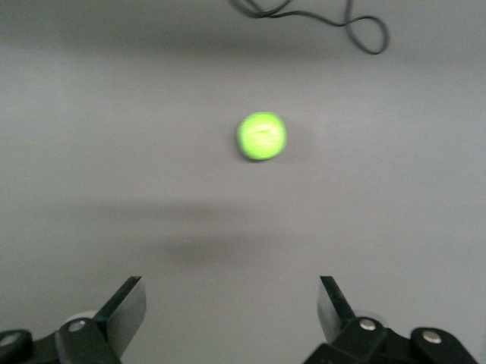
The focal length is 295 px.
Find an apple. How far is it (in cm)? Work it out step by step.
Pixel: (262, 135)
Edges: (237, 135), (286, 135)
Span in pixels = 286 - 237 = 49 px
Physical span ≈ 7.3 cm
Distance = focal length * physical span / span in pixels = 295 * 7.3 / 49 = 43.9 cm
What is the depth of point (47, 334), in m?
0.535
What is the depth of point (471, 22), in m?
0.454
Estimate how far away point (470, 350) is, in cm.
54.9
